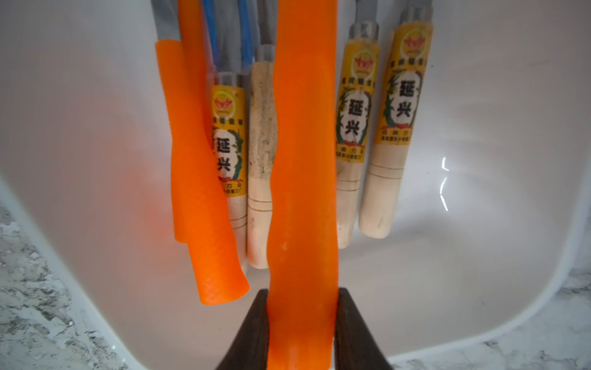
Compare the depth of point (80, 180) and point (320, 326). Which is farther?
Point (80, 180)

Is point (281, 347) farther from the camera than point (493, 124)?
No

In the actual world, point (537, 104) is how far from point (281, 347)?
156 millimetres

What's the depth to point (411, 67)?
120 millimetres

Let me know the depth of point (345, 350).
68 millimetres

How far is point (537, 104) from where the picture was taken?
100 millimetres

